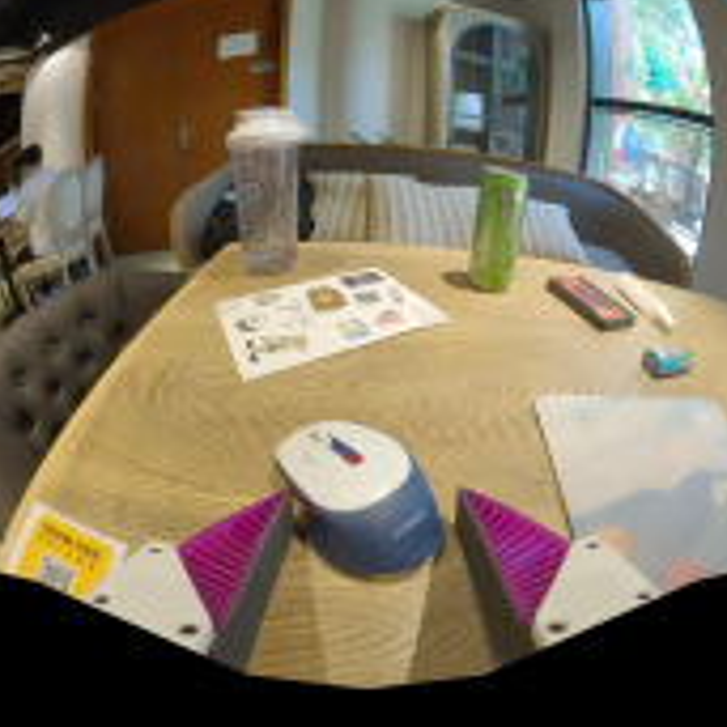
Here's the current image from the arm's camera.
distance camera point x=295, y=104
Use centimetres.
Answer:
Roughly 228.6 cm from the viewpoint.
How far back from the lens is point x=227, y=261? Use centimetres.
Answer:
I'd estimate 52.7 cm.
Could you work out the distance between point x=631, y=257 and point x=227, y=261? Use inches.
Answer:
About 56.9 in apart.
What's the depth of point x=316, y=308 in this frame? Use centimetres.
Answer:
Maybe 40.2 cm.
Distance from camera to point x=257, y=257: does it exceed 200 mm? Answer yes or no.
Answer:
Yes
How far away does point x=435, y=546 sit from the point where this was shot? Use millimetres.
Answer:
It's roughly 181 mm from the lens.
